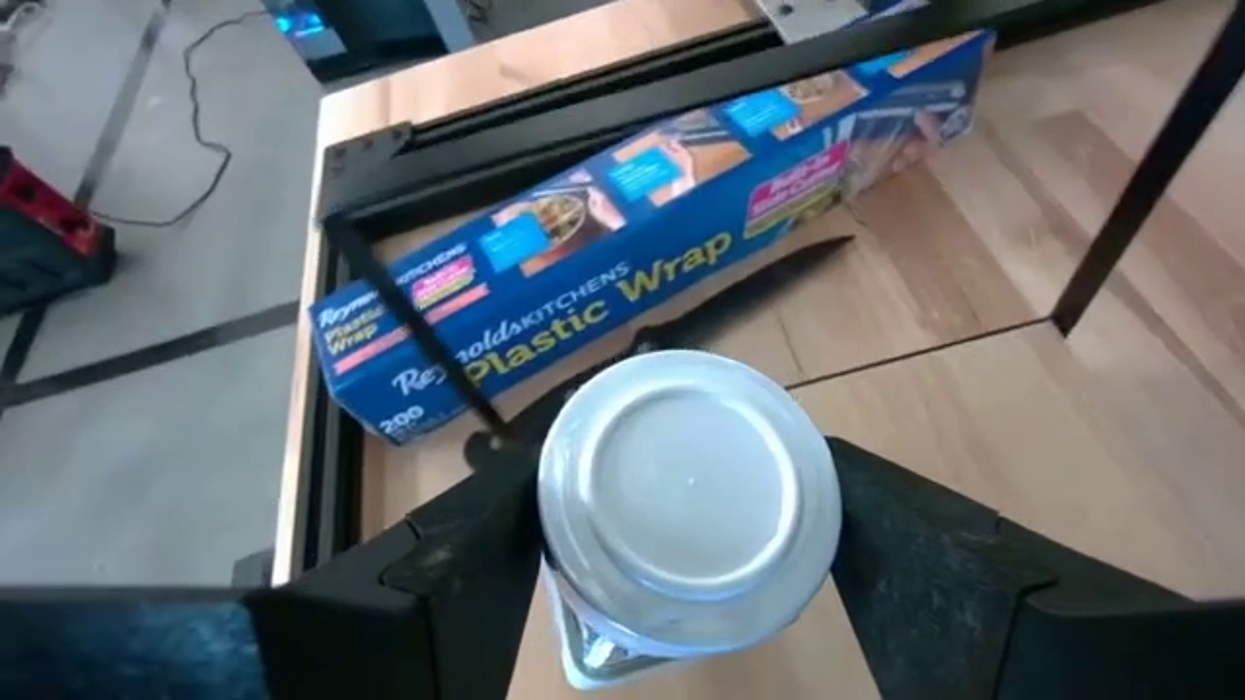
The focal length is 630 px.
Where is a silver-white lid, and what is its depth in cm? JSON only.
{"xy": [685, 485], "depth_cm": 8.8}
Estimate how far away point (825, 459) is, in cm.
9.4
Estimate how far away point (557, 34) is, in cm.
46.8
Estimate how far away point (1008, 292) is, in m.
0.284
